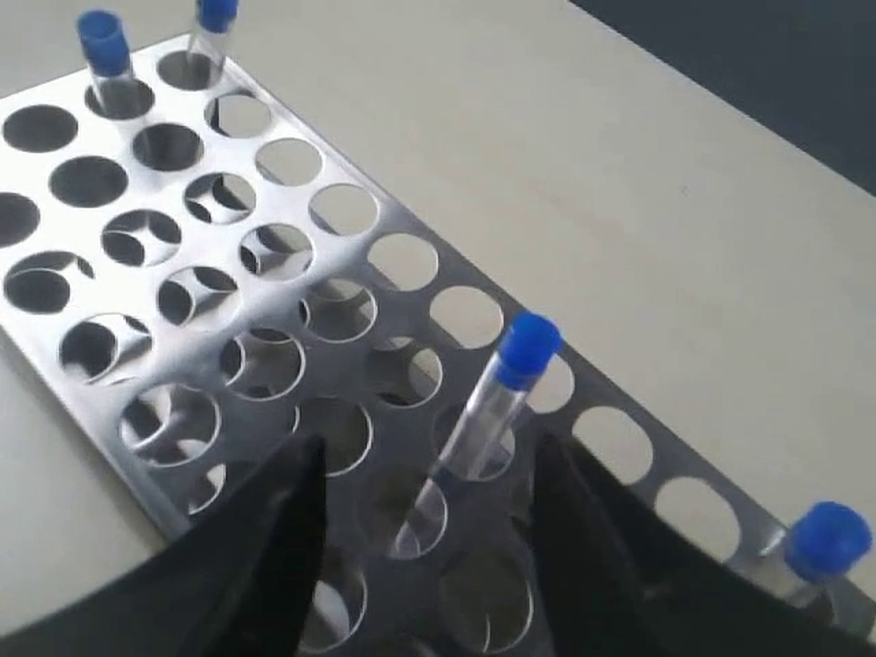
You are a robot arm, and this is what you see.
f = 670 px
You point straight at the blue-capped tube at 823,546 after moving 8 cm right and 2 cm down.
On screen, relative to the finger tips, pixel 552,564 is lower.
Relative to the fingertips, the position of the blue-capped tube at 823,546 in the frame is lower.
